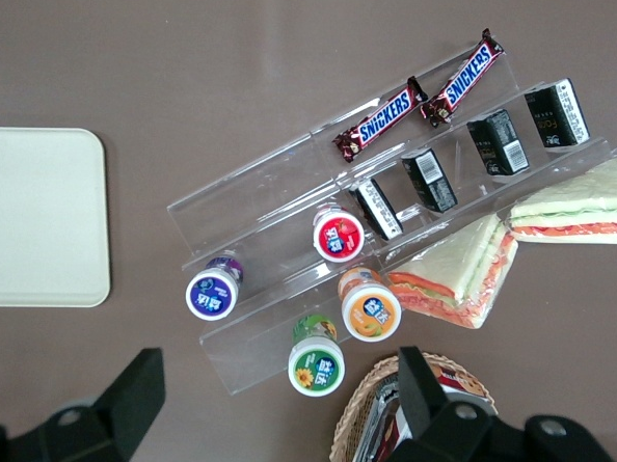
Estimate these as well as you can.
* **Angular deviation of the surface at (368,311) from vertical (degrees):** 89 degrees
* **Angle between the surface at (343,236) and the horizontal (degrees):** 1 degree
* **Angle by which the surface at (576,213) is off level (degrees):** 39 degrees
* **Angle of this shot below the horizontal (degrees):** 80 degrees
